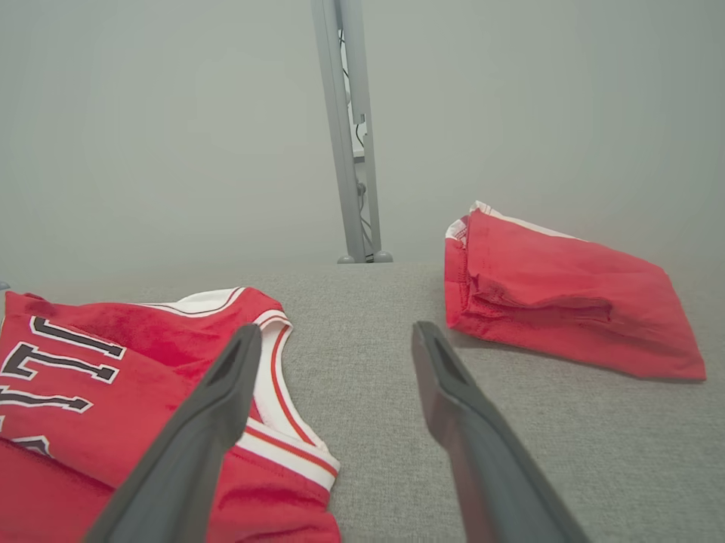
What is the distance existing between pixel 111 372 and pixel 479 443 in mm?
235

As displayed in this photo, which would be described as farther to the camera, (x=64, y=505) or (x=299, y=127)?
(x=299, y=127)

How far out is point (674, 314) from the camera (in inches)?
9.70

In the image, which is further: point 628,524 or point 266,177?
point 266,177

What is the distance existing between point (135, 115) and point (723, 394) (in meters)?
0.88

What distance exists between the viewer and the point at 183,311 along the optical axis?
33.1 centimetres

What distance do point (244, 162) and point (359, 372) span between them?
57.5 centimetres

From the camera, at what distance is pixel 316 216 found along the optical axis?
0.76 metres

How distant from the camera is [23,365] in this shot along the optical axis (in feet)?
0.66

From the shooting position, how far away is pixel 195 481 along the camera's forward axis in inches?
2.49

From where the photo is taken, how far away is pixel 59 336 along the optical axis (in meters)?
0.22

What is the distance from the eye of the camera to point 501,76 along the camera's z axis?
618 mm

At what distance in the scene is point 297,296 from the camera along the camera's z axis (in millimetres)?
384

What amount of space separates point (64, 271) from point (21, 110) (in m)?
0.39

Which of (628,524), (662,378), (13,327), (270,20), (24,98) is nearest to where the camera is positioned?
(628,524)

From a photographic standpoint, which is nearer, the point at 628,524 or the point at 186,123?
the point at 628,524

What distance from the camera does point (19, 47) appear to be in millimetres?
631

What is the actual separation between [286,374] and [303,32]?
22.89 inches

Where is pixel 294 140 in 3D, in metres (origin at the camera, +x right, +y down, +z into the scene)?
(-0.127, -0.243, 0.689)

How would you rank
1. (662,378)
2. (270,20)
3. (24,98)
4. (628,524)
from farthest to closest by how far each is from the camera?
1. (24,98)
2. (270,20)
3. (662,378)
4. (628,524)

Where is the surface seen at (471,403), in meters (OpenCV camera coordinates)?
(0.022, 0.027, 0.078)

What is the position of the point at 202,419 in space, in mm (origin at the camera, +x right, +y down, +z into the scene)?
(-32, 30, 72)

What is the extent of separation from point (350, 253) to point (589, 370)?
1.888 ft
